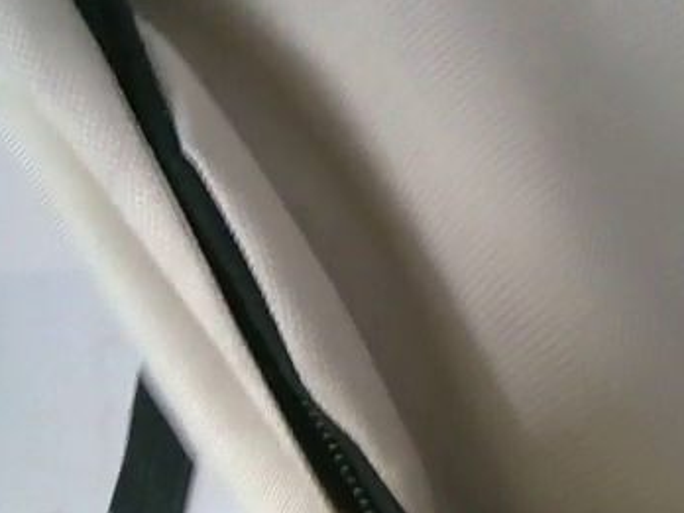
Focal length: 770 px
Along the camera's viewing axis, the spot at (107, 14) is 5.6 in out.
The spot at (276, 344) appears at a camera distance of 4.4 in.
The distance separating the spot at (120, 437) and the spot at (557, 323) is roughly 5.4 in.
